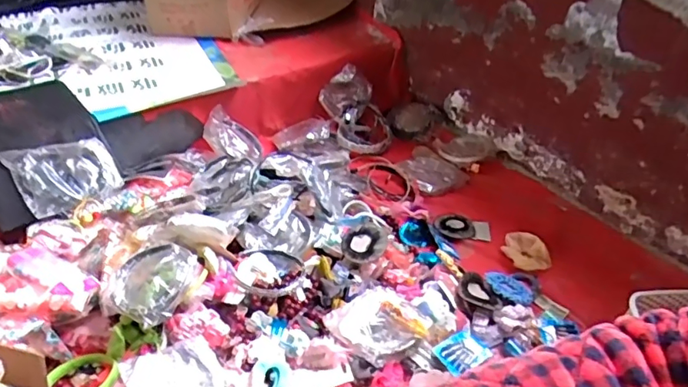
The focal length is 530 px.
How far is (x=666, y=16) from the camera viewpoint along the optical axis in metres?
0.991

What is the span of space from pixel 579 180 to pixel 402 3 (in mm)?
889

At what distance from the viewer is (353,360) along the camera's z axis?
2.915 feet

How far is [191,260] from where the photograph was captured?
93.0 centimetres

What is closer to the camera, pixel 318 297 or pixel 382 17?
pixel 318 297

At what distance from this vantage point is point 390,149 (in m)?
1.535

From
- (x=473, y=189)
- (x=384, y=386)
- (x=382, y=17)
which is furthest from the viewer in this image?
(x=382, y=17)

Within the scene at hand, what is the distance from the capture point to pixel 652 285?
3.689 ft

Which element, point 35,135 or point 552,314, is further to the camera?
point 35,135

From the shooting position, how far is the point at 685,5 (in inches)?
37.09

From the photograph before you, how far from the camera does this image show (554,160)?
4.449 feet

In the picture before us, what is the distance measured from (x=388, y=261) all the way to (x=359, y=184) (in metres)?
0.315

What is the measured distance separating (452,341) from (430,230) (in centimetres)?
35.6

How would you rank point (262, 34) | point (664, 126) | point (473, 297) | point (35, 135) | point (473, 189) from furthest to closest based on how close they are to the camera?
point (262, 34), point (473, 189), point (35, 135), point (664, 126), point (473, 297)

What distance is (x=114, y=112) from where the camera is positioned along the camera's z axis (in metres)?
1.317

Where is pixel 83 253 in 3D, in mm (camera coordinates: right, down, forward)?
(-539, 123, 1094)

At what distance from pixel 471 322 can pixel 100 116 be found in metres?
0.993

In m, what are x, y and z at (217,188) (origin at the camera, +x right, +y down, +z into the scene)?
(-0.286, -0.011, 1.193)

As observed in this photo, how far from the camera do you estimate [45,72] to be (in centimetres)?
148.2

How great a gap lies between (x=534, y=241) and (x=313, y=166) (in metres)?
0.515

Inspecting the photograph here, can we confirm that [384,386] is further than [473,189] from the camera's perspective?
No

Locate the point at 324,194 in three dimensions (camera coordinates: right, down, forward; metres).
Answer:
(-0.042, 0.002, 1.131)

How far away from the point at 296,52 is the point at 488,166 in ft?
2.468
